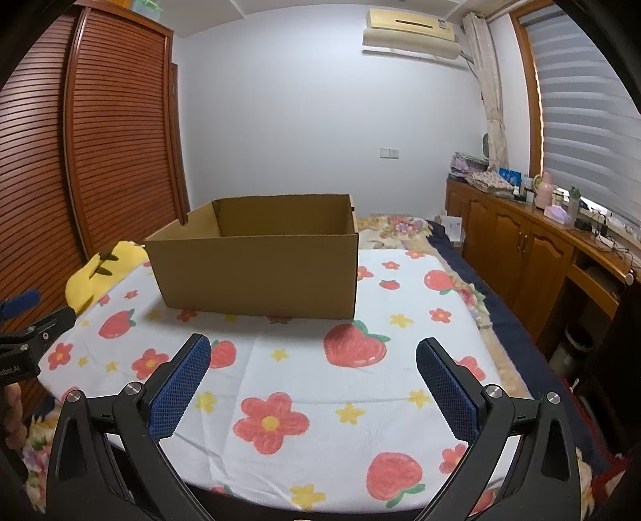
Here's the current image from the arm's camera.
Input: Please report the distance between the lens and the surface at (349,187). Roughly is fine. Say it as you would aloud.
Output: Two thousand one hundred sixty-four millimetres
Input: At what distance from the camera does the surface at (451,332) appear? Roughly is fine. Say it as you would aloud.
Output: Two hundred eighty-six millimetres
Input: Straight-line distance, the surface at (349,187) to the surface at (451,332)? Roughly is fine. Say it as you would aloud.
Output: Two thousand forty-six millimetres
Input: Compute the norm of the vector from the surface at (392,449) to the surface at (168,332). Roughly is fine. Say it as you would aloud.
Output: Three hundred twenty-one millimetres
